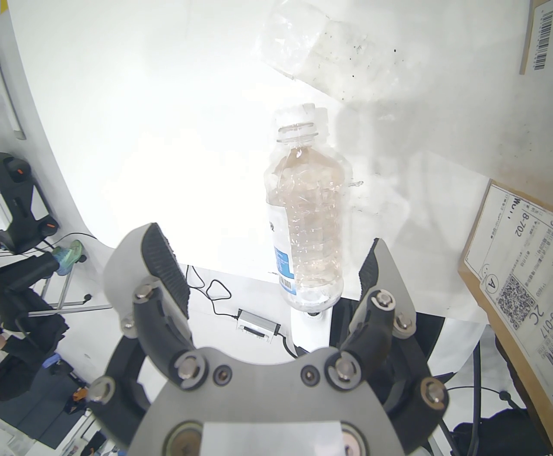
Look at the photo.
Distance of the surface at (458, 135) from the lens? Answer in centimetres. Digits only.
15.2

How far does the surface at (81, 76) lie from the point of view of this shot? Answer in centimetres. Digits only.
21.7

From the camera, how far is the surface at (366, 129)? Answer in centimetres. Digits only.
16.9

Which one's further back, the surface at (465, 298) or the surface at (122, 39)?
surface at (465, 298)

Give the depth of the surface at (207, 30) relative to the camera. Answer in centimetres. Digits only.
16.5

